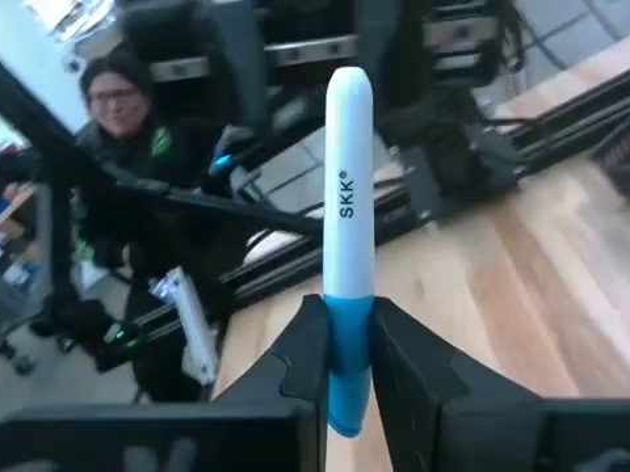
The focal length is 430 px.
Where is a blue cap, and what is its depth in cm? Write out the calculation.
Pixel: (348, 344)
Opposite edges: (349, 299), (349, 437)
Span in pixels = 437 - 299 = 138 px
Real span ≈ 3.3 cm
Distance from the camera = focal length × real span / span in pixels = 430 × 3.3 / 138 = 10.3 cm
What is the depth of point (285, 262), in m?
0.587
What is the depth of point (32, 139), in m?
0.446
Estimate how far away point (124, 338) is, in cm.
68.3
